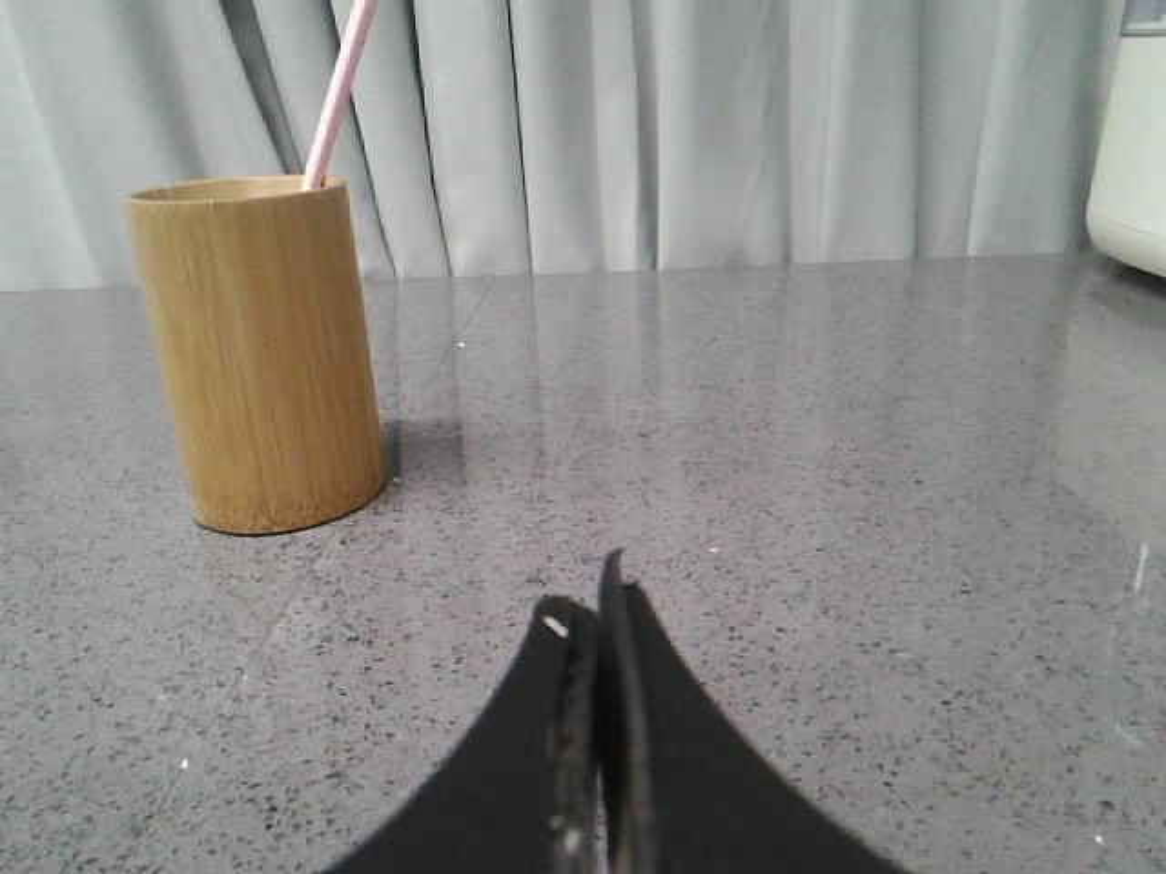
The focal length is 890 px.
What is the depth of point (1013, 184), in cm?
72.1
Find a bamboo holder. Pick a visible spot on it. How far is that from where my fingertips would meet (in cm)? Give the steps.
Where the fingertips would meet: at (600, 661), depth ≈ 11.7 cm
Bamboo holder: at (265, 355), depth ≈ 33.2 cm
Forward = object depth - fingertip depth = 33.2 - 11.7 = 21.5 cm
Right of the fingertips ≈ -11.8 cm
Down from the fingertips ≈ -5.4 cm
Distance = √(forward² + right² + down²) = √(21.5² + (-11.8)² + (-5.4)²) = 25.1 cm
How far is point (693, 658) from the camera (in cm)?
27.1
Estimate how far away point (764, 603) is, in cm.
29.5
